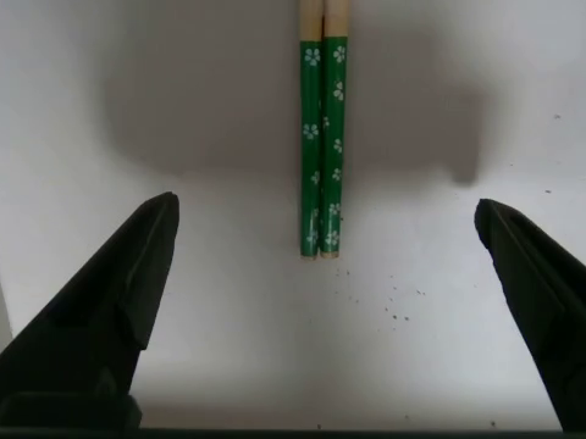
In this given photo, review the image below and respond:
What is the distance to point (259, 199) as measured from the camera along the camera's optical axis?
0.514ft

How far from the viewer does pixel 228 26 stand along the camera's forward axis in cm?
13.4

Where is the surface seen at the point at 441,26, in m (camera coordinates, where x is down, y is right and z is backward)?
(-0.065, 0.050, -0.132)

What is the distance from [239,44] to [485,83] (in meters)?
0.086

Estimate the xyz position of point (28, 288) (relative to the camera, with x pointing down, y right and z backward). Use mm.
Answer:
(29, -111, -170)

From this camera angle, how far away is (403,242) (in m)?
0.163

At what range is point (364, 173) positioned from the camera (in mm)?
152

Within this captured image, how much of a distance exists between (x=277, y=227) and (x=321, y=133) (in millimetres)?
41

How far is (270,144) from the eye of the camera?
14.9 centimetres

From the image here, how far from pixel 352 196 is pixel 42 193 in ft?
0.391

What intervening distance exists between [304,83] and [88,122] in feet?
0.259

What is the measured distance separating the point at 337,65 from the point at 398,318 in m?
0.108

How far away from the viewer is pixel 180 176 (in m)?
0.153

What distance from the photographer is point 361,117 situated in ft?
0.472

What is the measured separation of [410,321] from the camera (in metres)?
0.174

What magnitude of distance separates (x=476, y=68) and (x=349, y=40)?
4.6 centimetres

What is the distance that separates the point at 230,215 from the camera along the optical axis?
15.9 centimetres

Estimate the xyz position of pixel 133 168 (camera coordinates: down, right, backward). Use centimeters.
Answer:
(-1.9, -6.0, -15.2)
